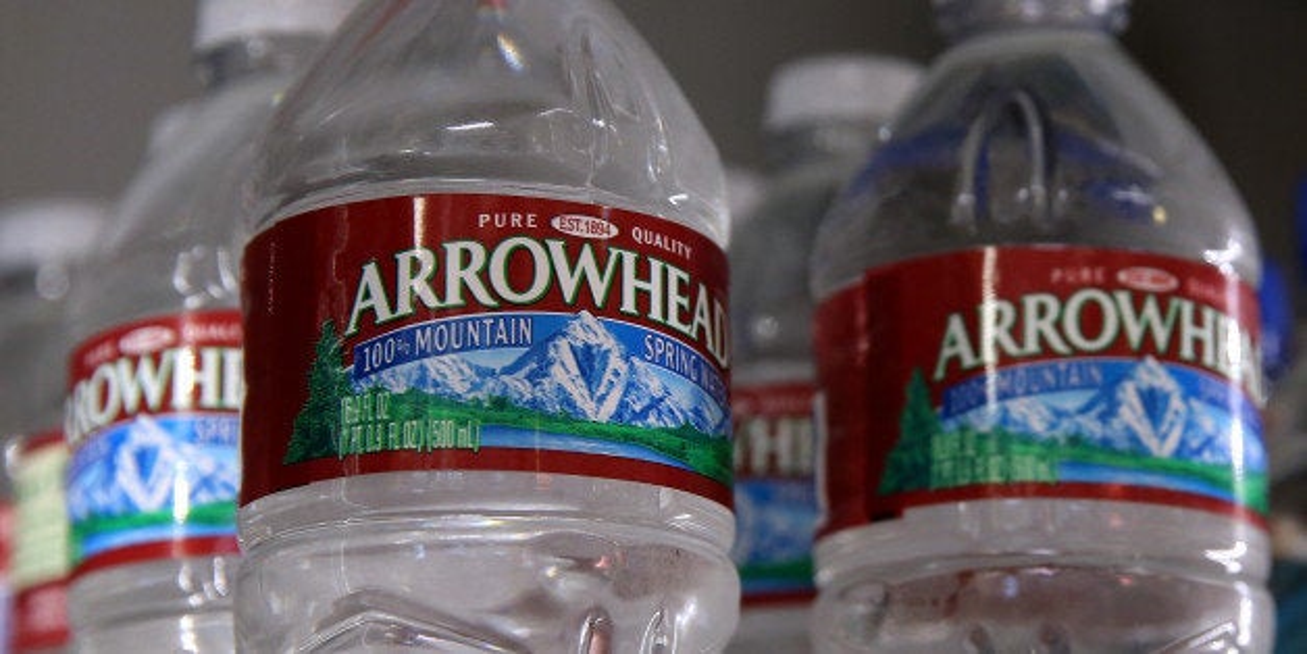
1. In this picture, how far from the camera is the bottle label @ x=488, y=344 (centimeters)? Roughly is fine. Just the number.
47
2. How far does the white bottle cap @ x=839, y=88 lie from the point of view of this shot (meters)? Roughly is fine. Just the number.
0.67
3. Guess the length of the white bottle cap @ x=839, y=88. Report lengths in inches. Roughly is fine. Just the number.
1
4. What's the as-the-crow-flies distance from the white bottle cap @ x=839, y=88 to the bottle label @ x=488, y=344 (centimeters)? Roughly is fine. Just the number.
22
